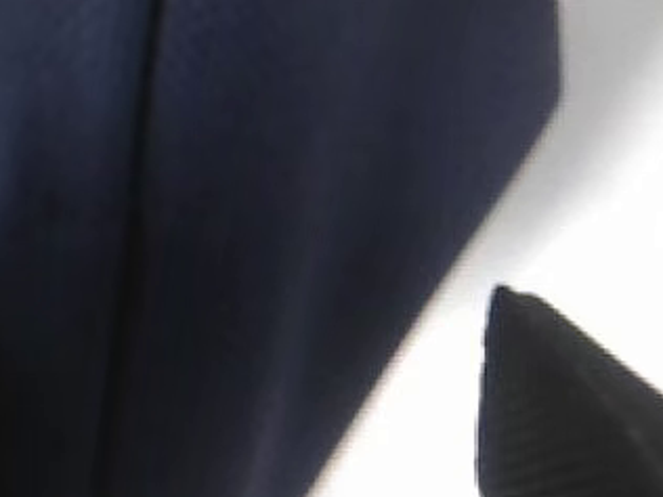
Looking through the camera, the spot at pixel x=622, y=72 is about 22.9 centimetres away.
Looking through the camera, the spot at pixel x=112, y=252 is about 10.6 centimetres away.
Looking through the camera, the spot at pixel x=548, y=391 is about 10.4 centimetres away.
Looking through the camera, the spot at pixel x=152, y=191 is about 10.6 centimetres away.
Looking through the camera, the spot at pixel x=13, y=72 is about 10.1 centimetres away.
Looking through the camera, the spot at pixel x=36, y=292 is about 10.7 centimetres away.
